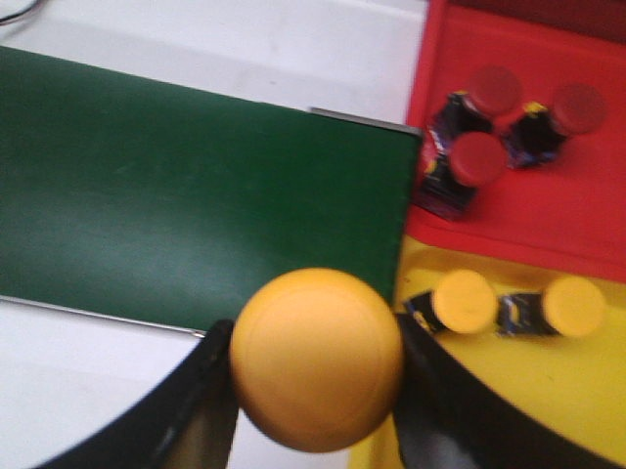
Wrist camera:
1. Guess how far pixel (600, 227) is from the lens.
0.382m
2. Is pixel (469, 21) less than 0.32m out from the lens?
no
3. Does pixel (447, 433) or pixel (67, 169) sit farther from the camera?
pixel (67, 169)
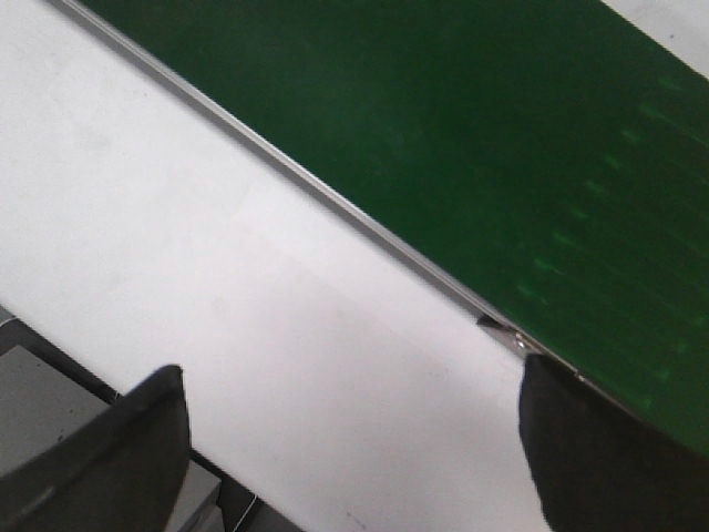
4. Guess how far pixel (89, 211) is from the lens.
0.317m
5. Is pixel (145, 407) less than 0.058m out from the lens?
no
6. Does pixel (674, 264) or pixel (349, 469) sit farther from the camera?
pixel (349, 469)
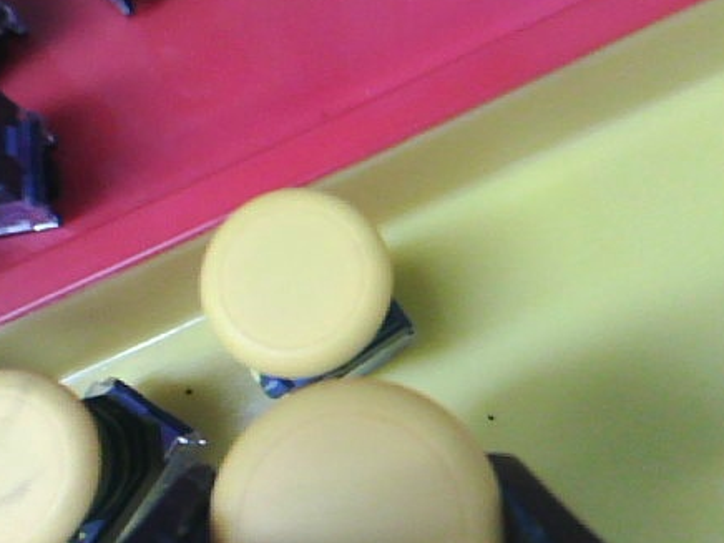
7. Guess how far pixel (183, 337) is from the lens.
0.237m
8. Is pixel (392, 45) less than 0.2m out from the lens?
no
9. Does pixel (210, 225) or pixel (419, 538) sit farther from the camera?
pixel (210, 225)
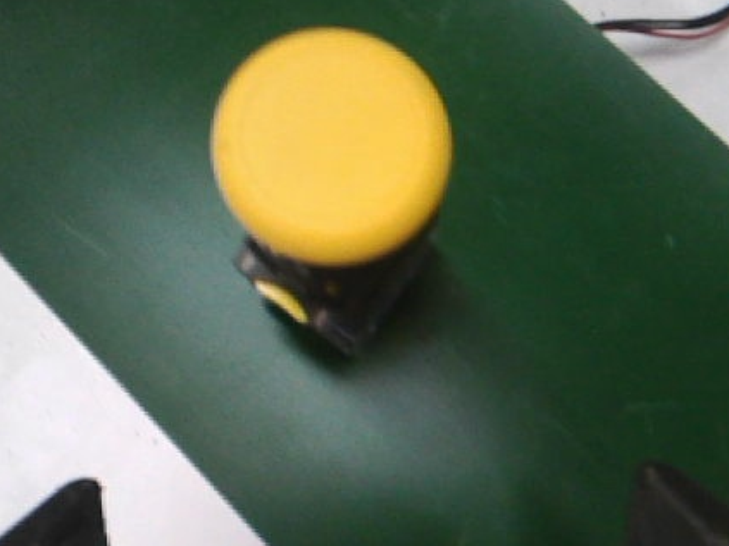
10. Guess how far pixel (273, 62) is from the lens.
0.121m
11. Is pixel (38, 57) less than 0.1m out from the lens?
no
12. Does pixel (542, 498) or pixel (200, 86) sit farther from the camera?
pixel (200, 86)
